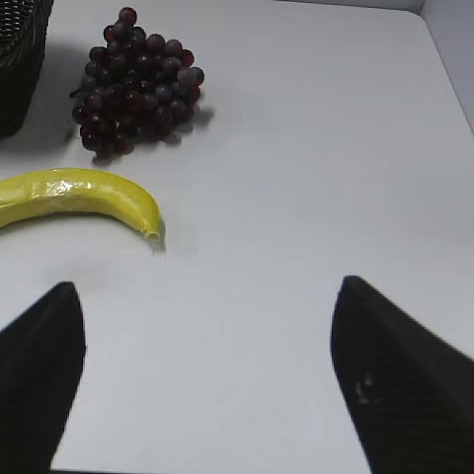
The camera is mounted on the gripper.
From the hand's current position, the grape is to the left.
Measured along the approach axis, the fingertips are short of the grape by 40.5 centimetres.
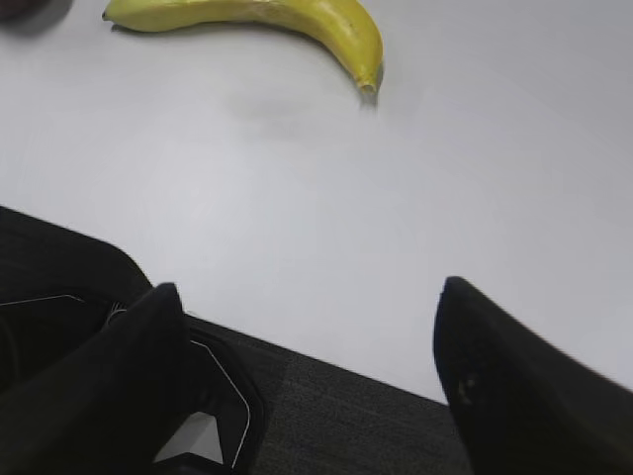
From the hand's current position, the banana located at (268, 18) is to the left.
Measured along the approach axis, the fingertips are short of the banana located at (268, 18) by 26.7 centimetres.
